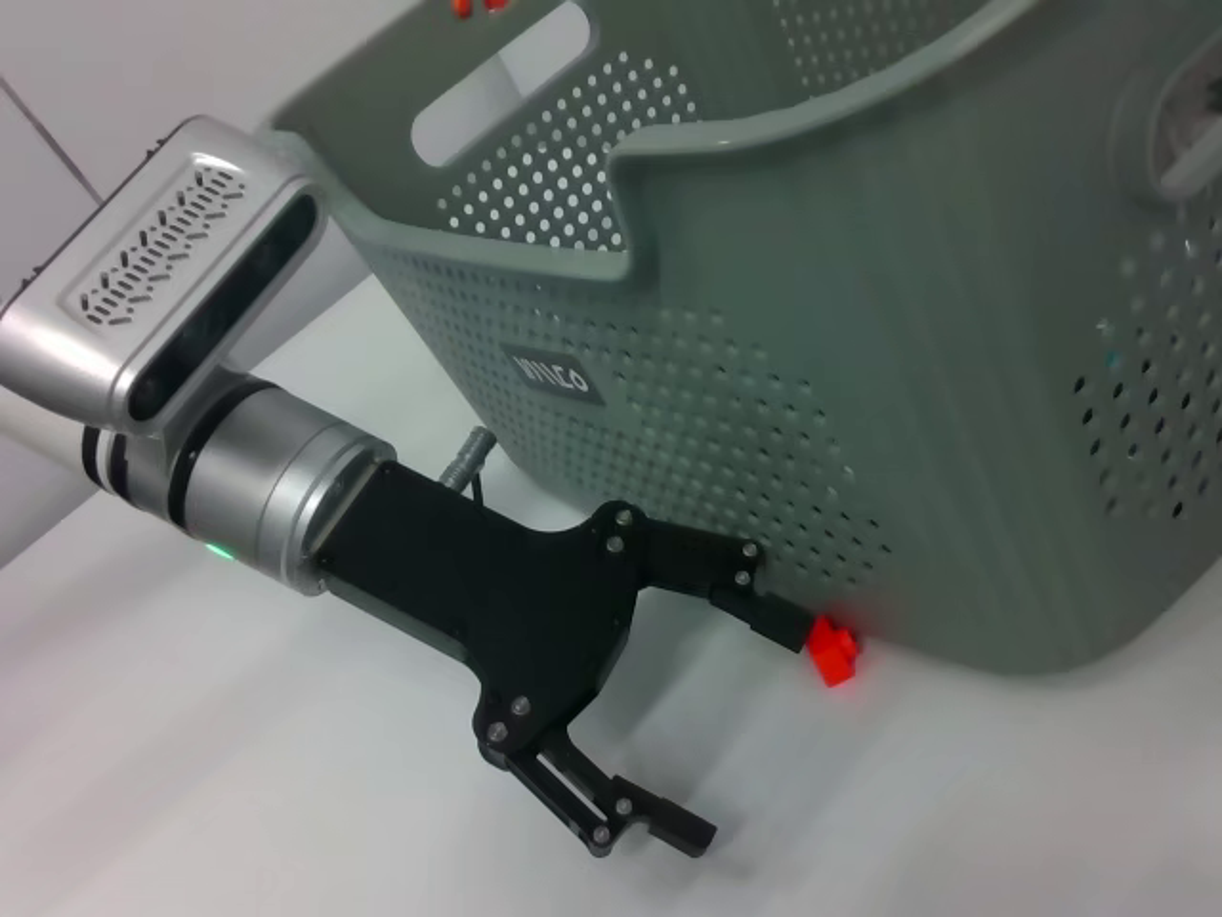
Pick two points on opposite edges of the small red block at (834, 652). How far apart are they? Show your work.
Physical size ≈ 2.2 cm
Edges: (818, 618), (848, 679)
Size in the image = √((848 − 818)² + (679 − 618)²) = 68 px
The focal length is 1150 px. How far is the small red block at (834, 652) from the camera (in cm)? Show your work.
Depth = focal length × physical size ÷ size in the image = 1150 × 2.2 ÷ 68 = 37.2 cm
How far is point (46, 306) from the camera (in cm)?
29.0
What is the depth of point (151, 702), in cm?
57.2
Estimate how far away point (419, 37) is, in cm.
52.0
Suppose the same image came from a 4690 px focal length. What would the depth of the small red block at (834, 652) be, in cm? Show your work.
Depth = focal length × physical size ÷ size in the image = 4690 × 2.2 ÷ 68 = 151.7 cm
